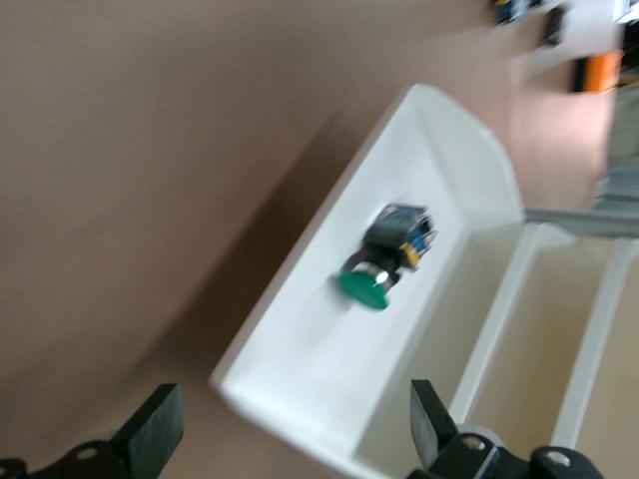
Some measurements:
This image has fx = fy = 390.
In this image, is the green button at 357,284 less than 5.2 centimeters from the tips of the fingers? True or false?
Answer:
False.
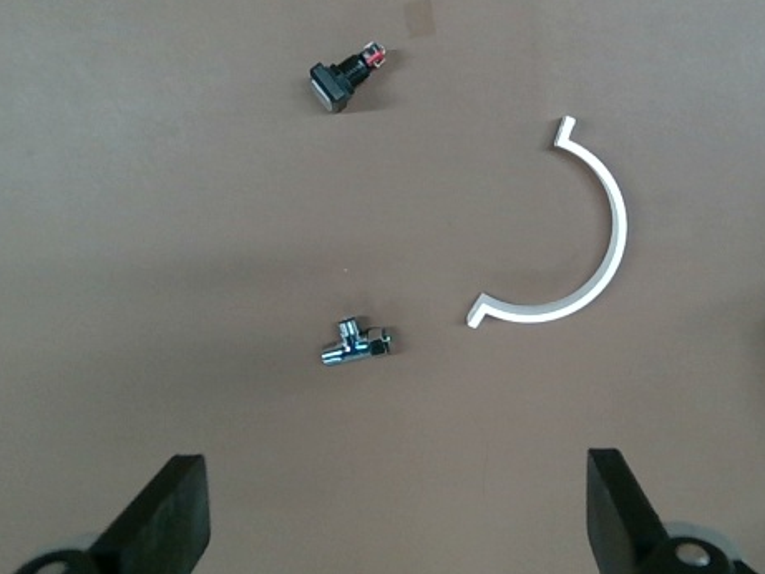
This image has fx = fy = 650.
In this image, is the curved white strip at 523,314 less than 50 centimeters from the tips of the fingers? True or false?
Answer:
True.
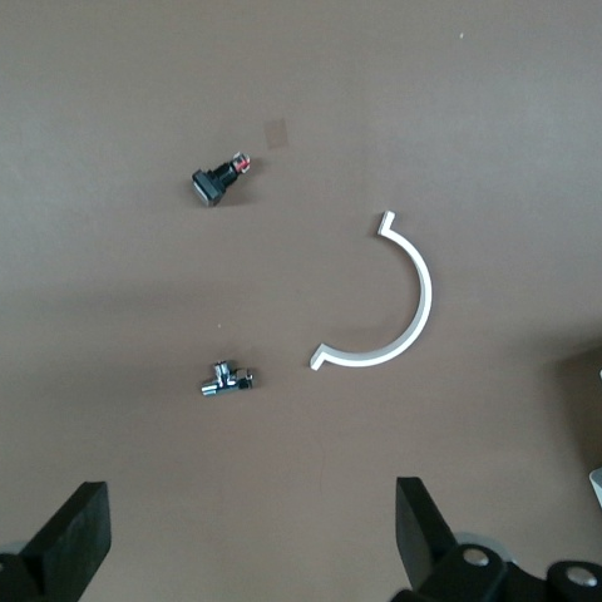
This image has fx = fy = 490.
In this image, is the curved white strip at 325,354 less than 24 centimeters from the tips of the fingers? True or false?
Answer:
False.
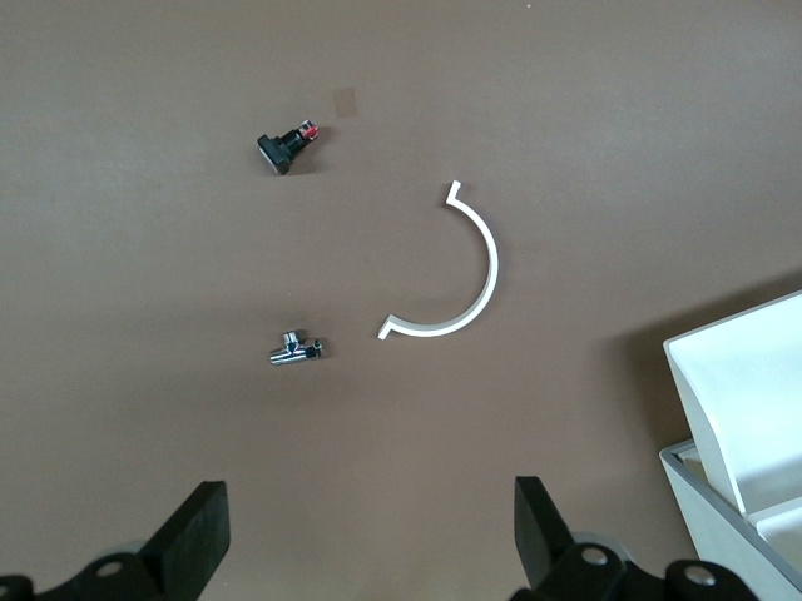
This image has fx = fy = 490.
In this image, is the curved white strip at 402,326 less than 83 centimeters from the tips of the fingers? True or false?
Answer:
True.
